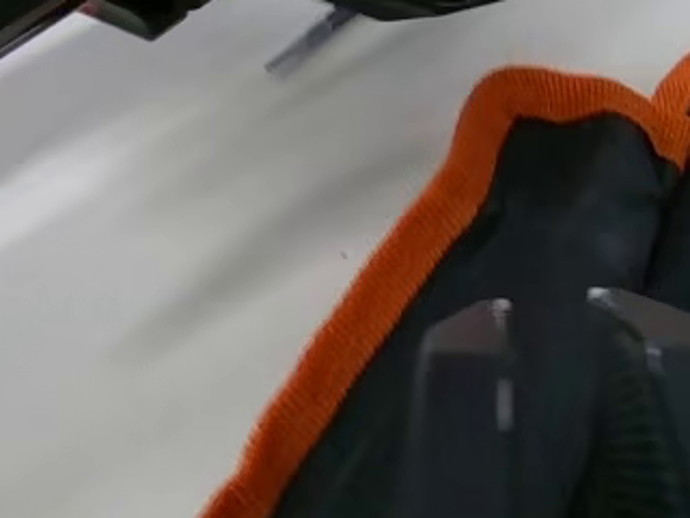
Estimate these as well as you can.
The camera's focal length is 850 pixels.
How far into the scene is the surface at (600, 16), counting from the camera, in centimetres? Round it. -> About 21 cm.
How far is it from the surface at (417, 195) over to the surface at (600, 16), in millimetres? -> approx 72 mm
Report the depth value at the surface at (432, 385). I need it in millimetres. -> Somewhere near 73 mm.
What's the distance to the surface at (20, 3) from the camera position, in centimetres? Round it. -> 14 cm or so.
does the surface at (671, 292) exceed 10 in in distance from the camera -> No.
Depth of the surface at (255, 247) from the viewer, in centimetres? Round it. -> Looks like 20 cm.
